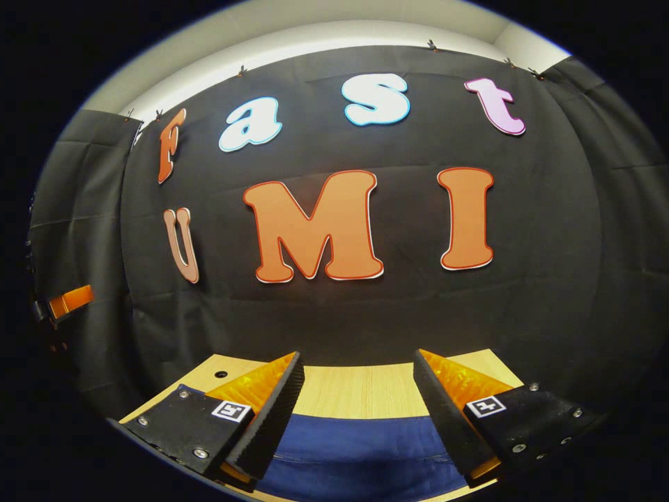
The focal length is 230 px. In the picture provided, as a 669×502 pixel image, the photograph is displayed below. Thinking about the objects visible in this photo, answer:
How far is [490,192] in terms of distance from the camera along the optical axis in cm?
46.9

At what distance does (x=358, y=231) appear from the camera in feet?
1.704

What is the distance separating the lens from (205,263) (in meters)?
0.619

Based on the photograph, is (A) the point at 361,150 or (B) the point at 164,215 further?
(B) the point at 164,215

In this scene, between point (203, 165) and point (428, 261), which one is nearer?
point (428, 261)

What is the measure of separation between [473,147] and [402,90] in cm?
30.9

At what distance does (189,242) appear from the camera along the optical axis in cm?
59.1

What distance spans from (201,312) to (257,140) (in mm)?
690

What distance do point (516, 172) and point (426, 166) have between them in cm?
29.9

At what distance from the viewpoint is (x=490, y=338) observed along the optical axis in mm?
540

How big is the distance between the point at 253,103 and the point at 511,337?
1.315m

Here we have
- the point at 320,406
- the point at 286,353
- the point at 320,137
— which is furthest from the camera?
the point at 286,353

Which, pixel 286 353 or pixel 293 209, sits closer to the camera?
pixel 293 209

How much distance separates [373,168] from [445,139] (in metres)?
0.239

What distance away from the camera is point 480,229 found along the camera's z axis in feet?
1.556

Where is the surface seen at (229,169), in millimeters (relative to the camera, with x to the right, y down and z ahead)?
(-328, -286, 594)

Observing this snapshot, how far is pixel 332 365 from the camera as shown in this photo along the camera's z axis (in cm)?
64.1

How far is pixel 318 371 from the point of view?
2.089 ft

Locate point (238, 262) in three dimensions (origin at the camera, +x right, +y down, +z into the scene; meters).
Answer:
(-0.272, 0.035, 0.591)

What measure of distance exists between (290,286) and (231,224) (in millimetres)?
261

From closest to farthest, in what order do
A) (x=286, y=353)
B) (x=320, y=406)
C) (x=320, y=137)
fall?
(x=320, y=406) < (x=320, y=137) < (x=286, y=353)

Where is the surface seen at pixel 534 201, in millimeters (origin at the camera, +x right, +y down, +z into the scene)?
(585, -173, 444)

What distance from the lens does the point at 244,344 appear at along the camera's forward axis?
672 millimetres
